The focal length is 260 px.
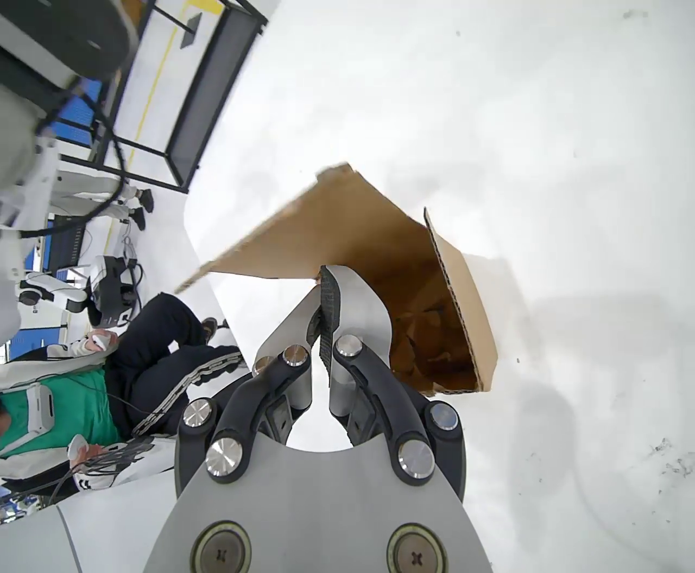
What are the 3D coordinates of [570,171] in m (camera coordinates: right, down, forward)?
(0.154, -0.072, 0.148)

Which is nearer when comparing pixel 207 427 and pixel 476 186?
pixel 207 427

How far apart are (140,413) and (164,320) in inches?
12.64

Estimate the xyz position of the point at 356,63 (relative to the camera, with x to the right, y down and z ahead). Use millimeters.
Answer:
(31, -218, 243)

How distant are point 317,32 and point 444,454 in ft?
1.25

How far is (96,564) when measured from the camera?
223 millimetres

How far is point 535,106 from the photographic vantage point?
15.7 centimetres

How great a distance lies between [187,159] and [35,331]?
11.876 feet

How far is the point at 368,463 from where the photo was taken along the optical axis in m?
0.06

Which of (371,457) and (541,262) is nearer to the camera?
(371,457)

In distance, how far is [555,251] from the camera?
0.507ft

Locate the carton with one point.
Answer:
[374,239]

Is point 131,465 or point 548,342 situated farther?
point 131,465

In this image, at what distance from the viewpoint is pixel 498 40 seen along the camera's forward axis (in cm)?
16.8

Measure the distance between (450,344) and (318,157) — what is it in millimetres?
227

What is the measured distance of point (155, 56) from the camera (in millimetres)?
2085

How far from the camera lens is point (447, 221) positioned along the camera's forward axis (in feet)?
0.65

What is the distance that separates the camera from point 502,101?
0.17 m
